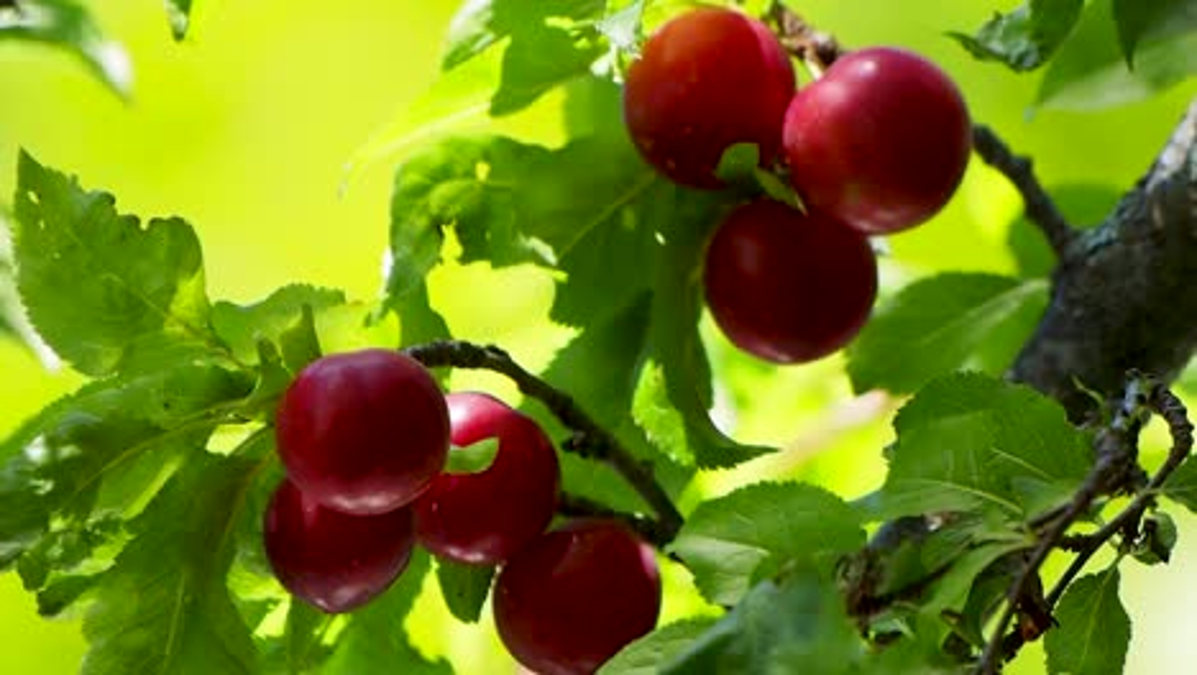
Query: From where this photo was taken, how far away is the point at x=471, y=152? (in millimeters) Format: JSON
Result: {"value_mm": 641}
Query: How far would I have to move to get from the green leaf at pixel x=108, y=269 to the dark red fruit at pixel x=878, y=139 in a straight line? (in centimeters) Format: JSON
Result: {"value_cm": 13}
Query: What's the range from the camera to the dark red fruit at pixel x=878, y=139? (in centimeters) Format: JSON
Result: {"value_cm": 61}
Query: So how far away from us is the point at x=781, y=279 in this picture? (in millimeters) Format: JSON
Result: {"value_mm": 614}
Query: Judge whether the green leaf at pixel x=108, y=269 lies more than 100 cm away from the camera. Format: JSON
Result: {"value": false}
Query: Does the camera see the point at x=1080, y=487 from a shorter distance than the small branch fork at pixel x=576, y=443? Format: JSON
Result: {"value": true}
